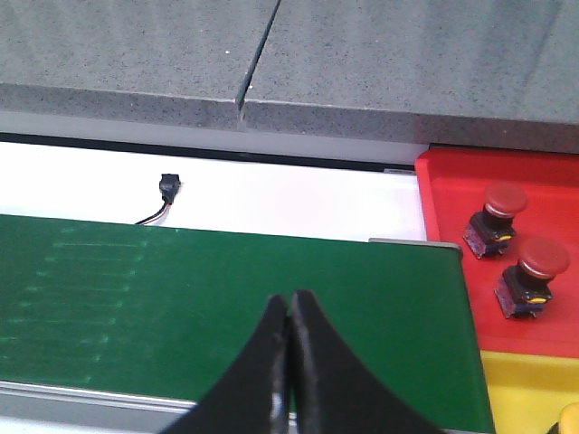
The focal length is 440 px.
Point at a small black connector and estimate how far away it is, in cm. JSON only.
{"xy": [169, 183], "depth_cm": 51.6}
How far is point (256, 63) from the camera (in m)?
0.552
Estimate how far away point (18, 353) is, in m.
0.317
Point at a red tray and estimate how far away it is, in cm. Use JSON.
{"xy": [455, 176], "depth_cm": 53.4}
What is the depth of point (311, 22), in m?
0.631
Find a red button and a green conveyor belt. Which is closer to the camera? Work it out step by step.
Red button: pixel (505, 198), depth ≈ 40.9 cm
Green conveyor belt: pixel (118, 307), depth ≈ 34.2 cm
Comparison: 34.2 < 40.9
Closer: green conveyor belt
